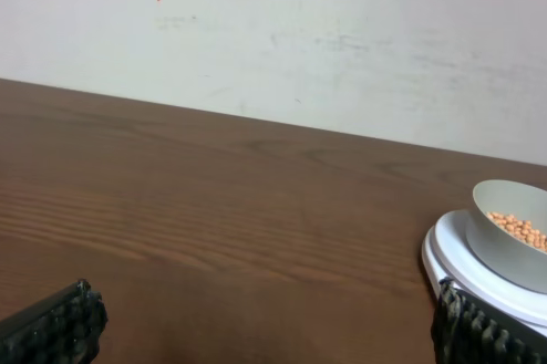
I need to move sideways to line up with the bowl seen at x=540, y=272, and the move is 8.1 inches right.
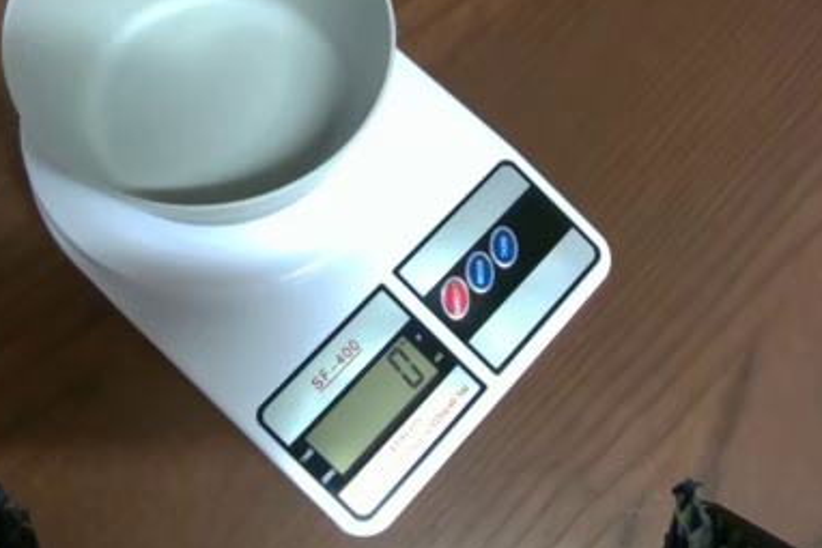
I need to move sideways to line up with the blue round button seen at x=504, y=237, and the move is 2.3 inches right.
